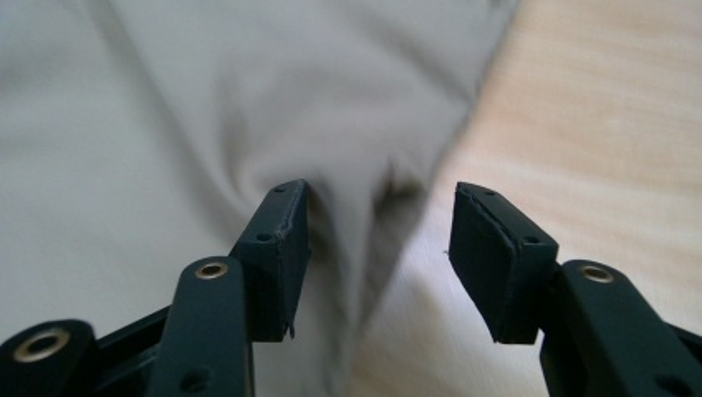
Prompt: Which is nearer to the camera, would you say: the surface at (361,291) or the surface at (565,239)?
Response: The closer one is the surface at (361,291).

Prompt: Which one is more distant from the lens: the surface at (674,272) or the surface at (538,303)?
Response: That would be the surface at (674,272).

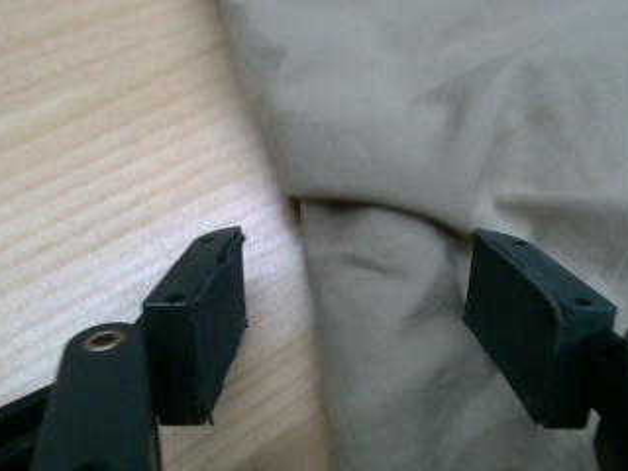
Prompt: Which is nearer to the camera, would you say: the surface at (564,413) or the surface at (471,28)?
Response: The closer one is the surface at (564,413).

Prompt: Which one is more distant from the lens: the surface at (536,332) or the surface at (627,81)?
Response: That would be the surface at (627,81).

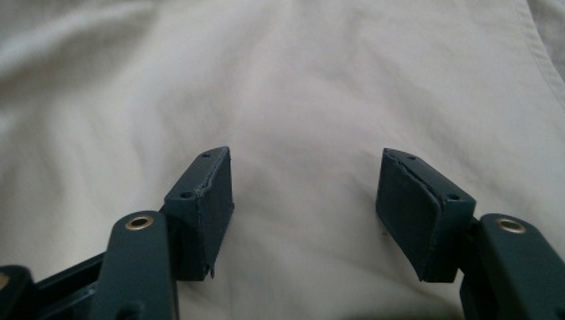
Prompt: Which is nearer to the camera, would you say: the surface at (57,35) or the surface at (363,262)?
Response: The closer one is the surface at (363,262).

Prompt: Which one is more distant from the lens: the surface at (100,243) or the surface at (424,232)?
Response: That would be the surface at (100,243).

